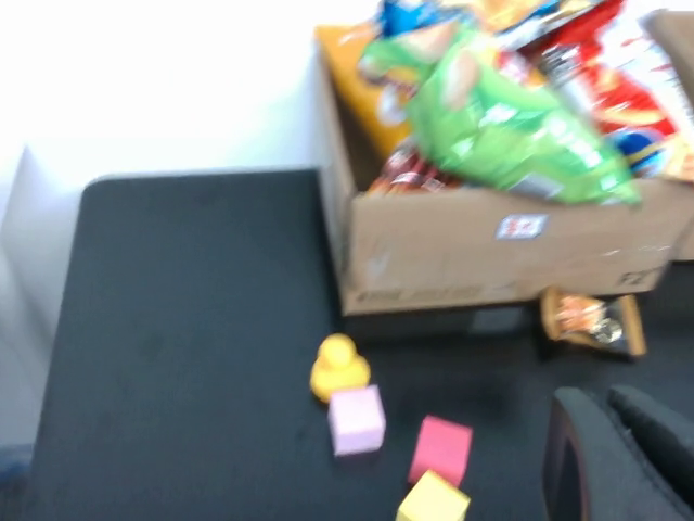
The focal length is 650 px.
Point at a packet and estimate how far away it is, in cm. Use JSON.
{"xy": [497, 132], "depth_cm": 44.7}
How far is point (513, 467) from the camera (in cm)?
51.3
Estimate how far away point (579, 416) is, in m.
0.10
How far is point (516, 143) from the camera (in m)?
0.45
